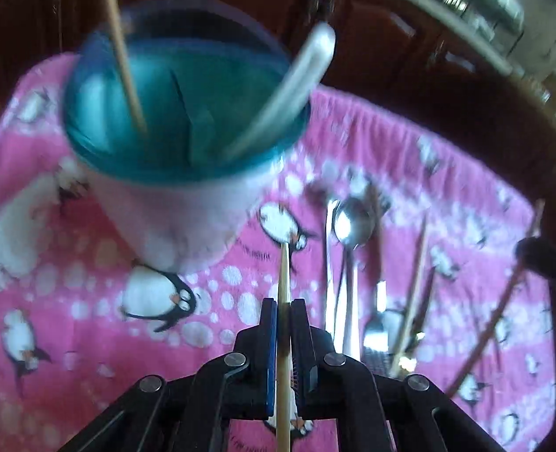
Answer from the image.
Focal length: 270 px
1. For point x=308, y=79 and point x=72, y=204, which is farther from the camera?
point x=72, y=204
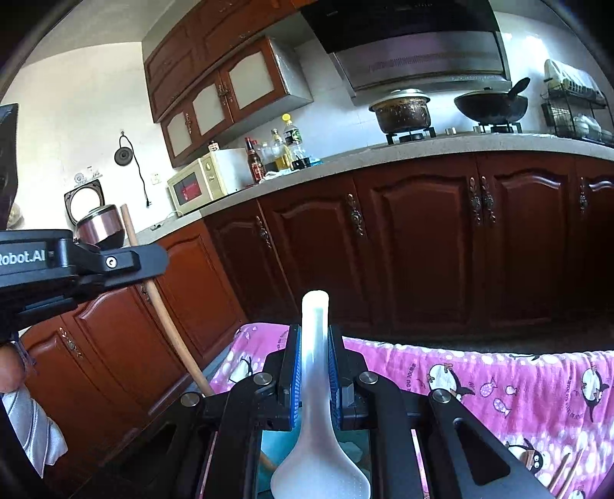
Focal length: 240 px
2. For point x=137, y=394 and point x=233, y=119, which is farther from the camera?
point x=233, y=119
